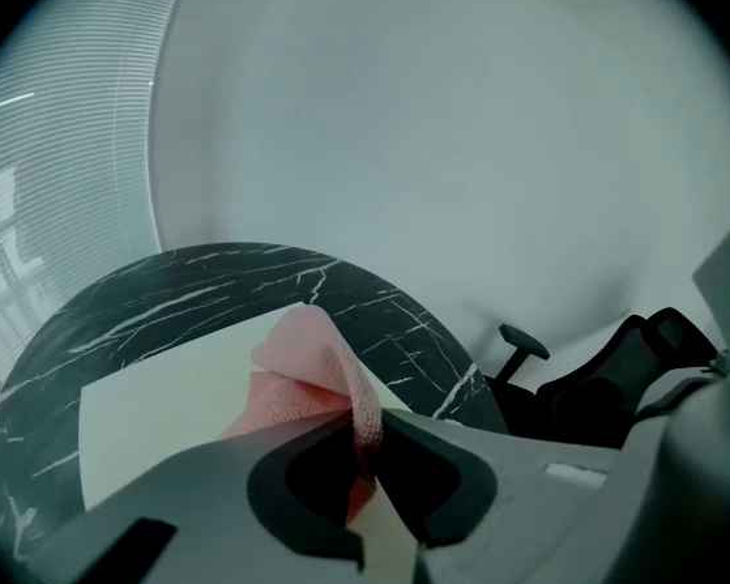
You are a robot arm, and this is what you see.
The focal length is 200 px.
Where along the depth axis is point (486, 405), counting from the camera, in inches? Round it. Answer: about 8in
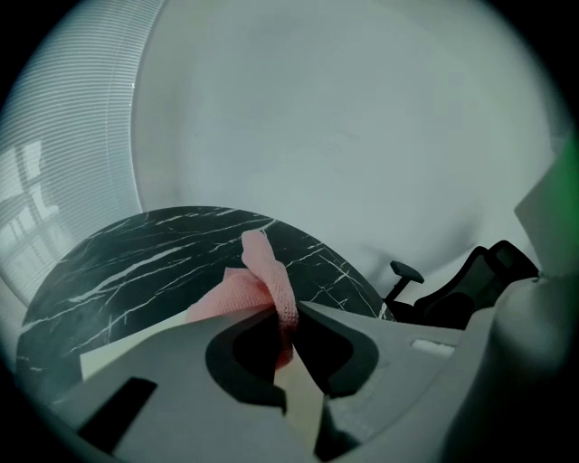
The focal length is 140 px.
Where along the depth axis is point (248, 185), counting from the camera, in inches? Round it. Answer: about 27in
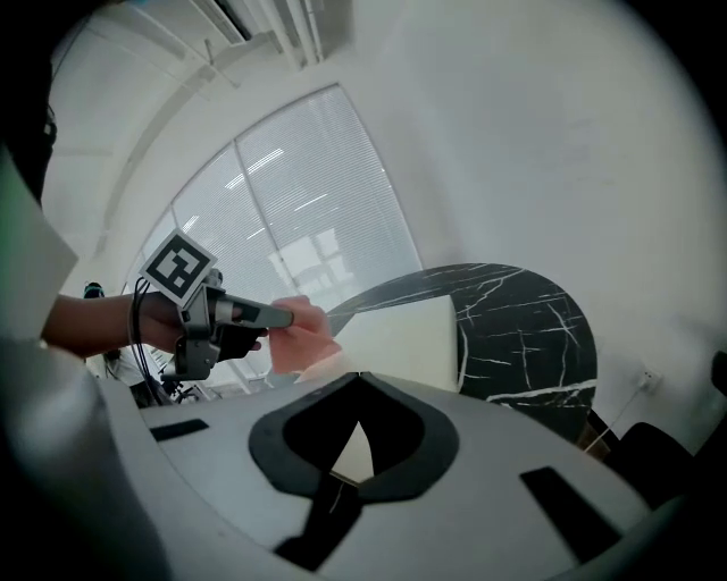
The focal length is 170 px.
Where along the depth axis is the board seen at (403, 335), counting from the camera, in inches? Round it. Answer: about 11in
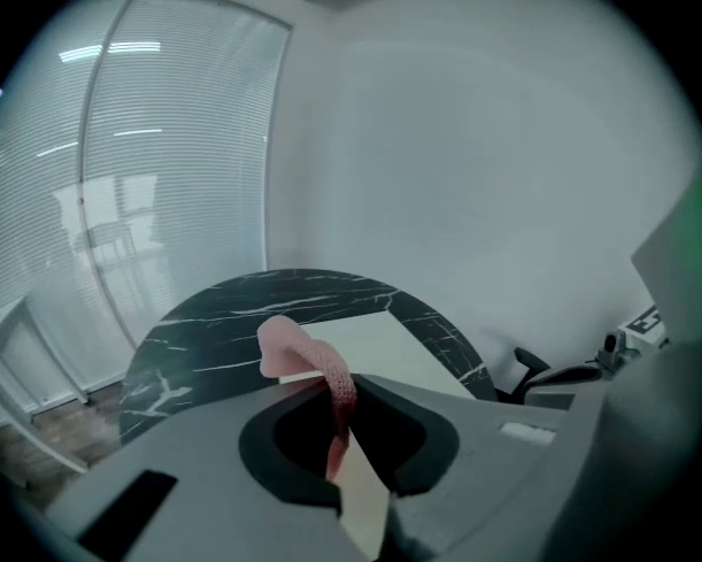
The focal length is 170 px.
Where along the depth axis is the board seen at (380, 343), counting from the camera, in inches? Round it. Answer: about 11in
